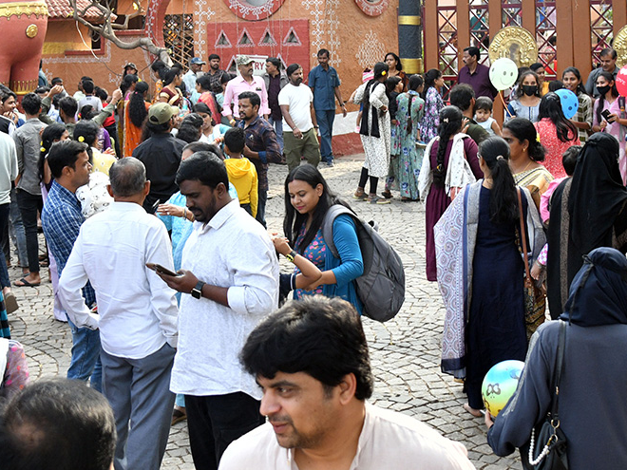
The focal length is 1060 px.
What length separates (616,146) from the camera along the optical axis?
567 cm

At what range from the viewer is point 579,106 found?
11.5 metres

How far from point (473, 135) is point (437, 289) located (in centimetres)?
198

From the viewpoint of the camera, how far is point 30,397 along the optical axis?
6.56 feet

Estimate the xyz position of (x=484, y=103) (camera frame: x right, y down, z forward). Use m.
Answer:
(1.41, -1.09, 8.88)

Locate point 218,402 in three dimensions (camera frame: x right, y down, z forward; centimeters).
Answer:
(-38, 66, 420)

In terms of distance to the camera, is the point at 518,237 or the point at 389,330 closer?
the point at 518,237

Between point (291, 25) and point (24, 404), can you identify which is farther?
point (291, 25)

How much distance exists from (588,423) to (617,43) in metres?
13.1

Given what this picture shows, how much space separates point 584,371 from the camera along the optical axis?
3353 millimetres

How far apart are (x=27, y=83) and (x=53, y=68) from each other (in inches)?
418

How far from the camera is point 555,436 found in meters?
3.36

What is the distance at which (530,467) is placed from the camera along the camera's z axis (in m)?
3.41

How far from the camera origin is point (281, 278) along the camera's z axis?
18.0 feet

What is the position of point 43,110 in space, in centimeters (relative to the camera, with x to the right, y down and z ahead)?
(-291, -134, 1115)

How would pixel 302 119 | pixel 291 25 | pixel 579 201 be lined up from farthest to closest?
1. pixel 291 25
2. pixel 302 119
3. pixel 579 201

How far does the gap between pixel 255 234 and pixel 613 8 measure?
13559 mm

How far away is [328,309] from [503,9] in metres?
17.3

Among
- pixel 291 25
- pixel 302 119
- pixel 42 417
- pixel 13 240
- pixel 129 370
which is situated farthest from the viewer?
pixel 291 25

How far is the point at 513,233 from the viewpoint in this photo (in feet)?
18.9

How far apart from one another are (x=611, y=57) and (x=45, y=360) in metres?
10.2

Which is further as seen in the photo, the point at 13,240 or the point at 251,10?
the point at 251,10

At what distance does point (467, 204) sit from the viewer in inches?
225
